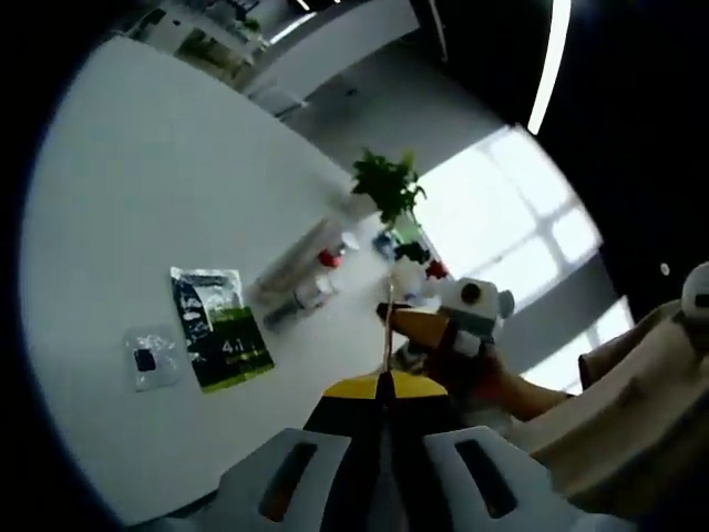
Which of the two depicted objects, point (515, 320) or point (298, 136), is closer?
point (298, 136)

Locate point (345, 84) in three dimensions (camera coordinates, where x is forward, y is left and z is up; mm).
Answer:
(2470, 456, 2607)

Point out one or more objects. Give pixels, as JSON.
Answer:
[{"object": "white tabletop", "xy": [144, 222]}]

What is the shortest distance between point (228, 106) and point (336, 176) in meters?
0.758

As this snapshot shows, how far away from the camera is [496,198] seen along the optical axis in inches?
84.88

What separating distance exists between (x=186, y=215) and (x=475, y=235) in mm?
2379

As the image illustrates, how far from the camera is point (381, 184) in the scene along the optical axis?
0.961 m

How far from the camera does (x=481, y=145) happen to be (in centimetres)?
217.0

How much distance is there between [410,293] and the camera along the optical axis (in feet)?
2.952

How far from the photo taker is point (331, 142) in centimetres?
262.2

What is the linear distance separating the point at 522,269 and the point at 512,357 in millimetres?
918

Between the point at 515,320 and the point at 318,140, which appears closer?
the point at 515,320

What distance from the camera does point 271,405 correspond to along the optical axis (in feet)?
0.813

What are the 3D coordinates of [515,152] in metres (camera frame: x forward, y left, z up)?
(2.056, -1.548, 1.351)

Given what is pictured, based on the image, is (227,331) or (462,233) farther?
(462,233)

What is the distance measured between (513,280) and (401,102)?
8.053 feet

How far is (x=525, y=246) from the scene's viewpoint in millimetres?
2057

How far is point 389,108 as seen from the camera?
2.391 metres
